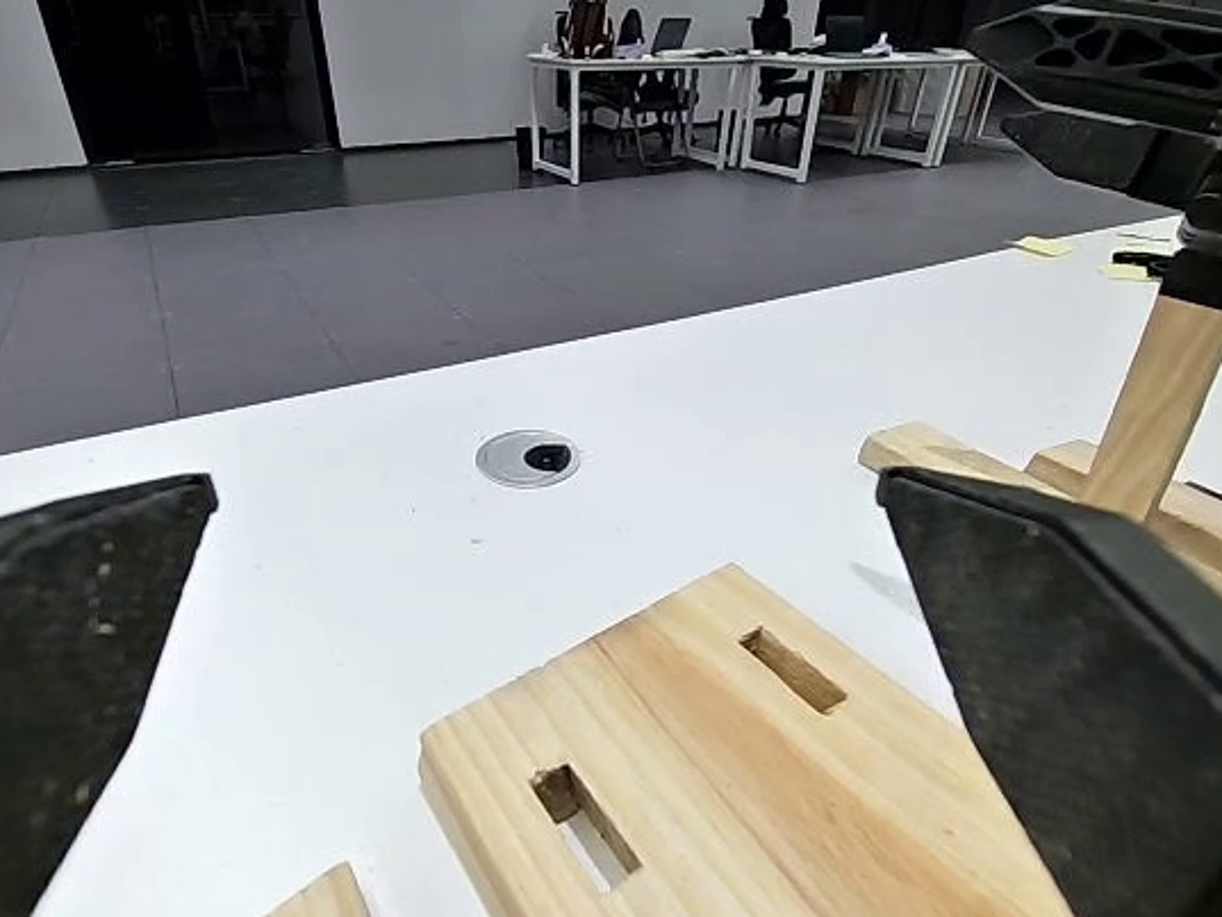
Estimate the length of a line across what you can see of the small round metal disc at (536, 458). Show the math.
Actual size ≈ 6.1 cm
Edge pixels: (476, 458), (579, 458)
Size in pixels = 579 - 476 = 103 px
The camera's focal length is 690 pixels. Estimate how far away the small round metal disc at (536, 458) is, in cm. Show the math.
Depth = focal length × actual size / size in pixels = 690 × 6.1 / 103 = 40.9 cm
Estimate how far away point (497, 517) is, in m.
0.358
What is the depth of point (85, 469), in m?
0.383
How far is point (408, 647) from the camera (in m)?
0.279
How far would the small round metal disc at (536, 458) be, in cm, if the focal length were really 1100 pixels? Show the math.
Depth = focal length × actual size / size in pixels = 1100 × 6.1 / 103 = 65.1 cm
